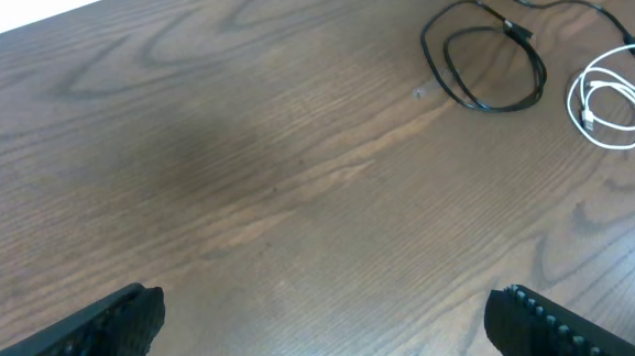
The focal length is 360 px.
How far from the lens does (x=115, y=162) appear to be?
1.208ft

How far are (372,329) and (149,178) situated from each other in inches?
10.56

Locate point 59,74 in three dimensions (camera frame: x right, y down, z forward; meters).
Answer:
(-0.282, -0.114, 0.396)

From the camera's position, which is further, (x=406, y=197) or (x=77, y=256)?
(x=406, y=197)

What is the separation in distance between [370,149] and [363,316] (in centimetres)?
18.0

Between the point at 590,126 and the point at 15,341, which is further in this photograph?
the point at 590,126

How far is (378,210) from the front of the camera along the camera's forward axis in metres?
0.385

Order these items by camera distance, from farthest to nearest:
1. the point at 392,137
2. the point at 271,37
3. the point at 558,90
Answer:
the point at 558,90 → the point at 271,37 → the point at 392,137

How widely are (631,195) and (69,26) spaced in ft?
2.325

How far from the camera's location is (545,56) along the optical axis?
499 mm

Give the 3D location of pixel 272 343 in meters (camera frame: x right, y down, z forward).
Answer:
(-0.041, 0.152, 0.327)

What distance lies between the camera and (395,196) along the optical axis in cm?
39.3

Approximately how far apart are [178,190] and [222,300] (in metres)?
0.119

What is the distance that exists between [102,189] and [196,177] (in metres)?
0.089

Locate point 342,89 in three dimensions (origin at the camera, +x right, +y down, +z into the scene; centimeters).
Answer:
(3.1, -10.8, 43.5)

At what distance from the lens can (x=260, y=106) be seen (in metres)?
0.412

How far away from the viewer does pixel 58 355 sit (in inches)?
2.55

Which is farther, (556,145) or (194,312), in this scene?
(556,145)

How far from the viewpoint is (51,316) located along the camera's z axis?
31.3 centimetres

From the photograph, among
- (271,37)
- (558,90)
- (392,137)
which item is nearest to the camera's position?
(392,137)

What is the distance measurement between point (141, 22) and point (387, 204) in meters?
0.363

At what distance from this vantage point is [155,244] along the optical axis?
34.5 cm

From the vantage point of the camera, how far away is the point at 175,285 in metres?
0.334
